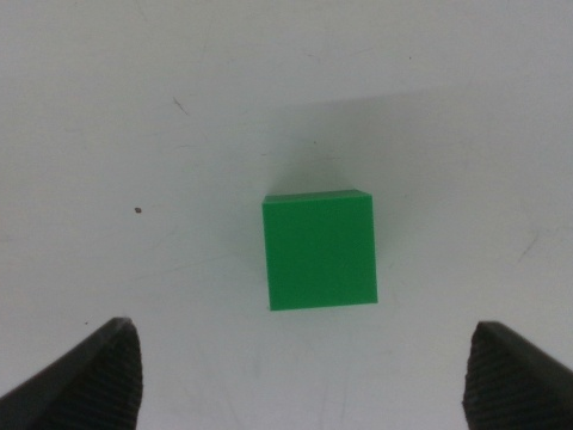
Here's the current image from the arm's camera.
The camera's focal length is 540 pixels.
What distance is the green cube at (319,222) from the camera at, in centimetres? The green cube at (319,222) sits about 24.1 centimetres away.
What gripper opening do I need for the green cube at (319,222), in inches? 1.9 inches
